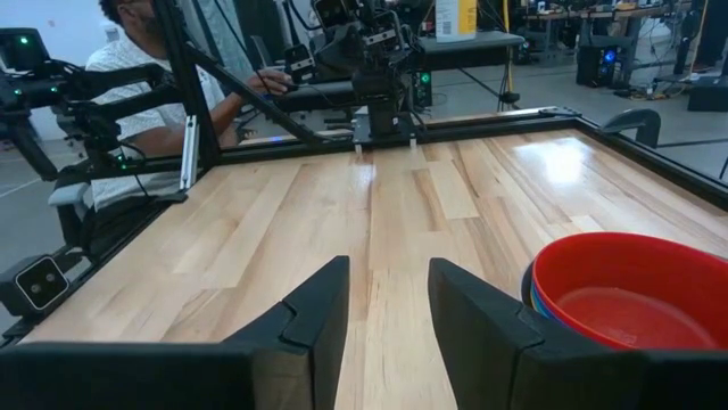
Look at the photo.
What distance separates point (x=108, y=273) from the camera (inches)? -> 17.0 in or so.
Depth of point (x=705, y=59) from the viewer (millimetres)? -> 3515 mm.
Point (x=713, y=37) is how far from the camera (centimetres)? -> Estimated at 342.5 cm.
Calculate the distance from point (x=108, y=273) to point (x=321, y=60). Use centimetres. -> Somewhere around 37.5 cm.
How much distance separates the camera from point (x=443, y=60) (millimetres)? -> Close to 1015 mm.
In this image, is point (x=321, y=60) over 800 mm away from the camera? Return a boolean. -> false
